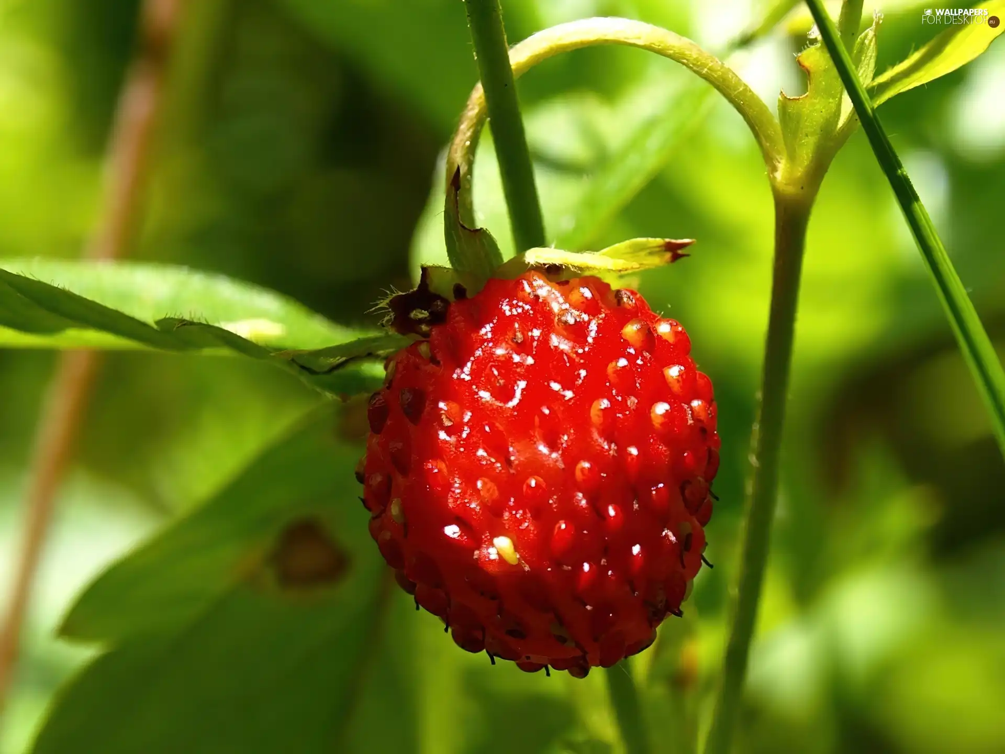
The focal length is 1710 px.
<question>the wild strawberry, width
Report lengths in cm. A rough figure will do.</question>
<answer>Roughly 1 cm.</answer>
<question>From the camera, how far is the wild strawberry in cm? A rough figure will do.</question>
<answer>Roughly 6 cm.</answer>
